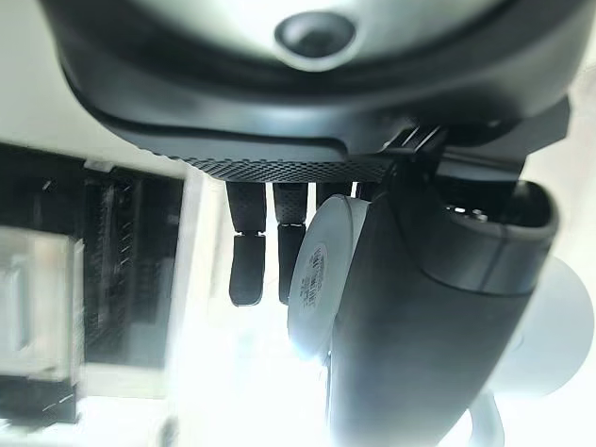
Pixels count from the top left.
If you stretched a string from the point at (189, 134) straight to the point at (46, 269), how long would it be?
About 25.5 in.
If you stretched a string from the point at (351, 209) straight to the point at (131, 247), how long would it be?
About 32.3 in.
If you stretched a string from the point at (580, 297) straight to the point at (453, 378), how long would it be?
About 3.0 in.
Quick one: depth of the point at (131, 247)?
About 30.6 in.
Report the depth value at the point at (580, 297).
About 3.9 in.
